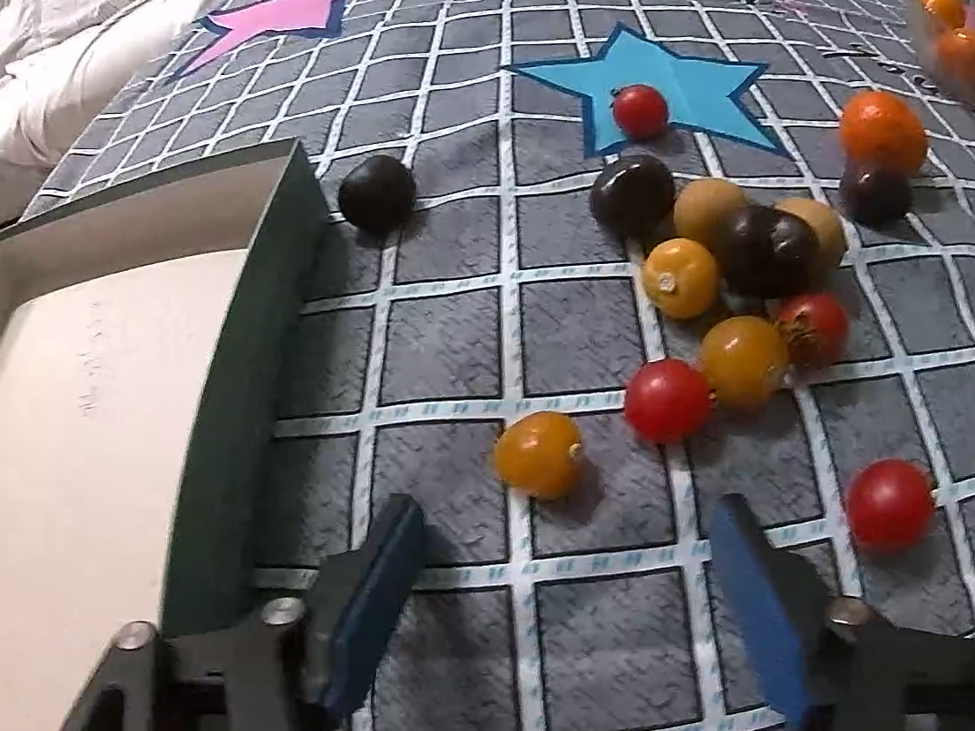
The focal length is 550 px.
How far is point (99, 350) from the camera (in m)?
0.150
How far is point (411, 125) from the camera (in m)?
0.211
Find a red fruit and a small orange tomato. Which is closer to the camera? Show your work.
Red fruit: pixel (665, 397), depth ≈ 12.5 cm
Small orange tomato: pixel (945, 7), depth ≈ 22.4 cm
Comparison: 12.5 < 22.4
Answer: red fruit
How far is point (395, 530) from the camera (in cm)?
9.9
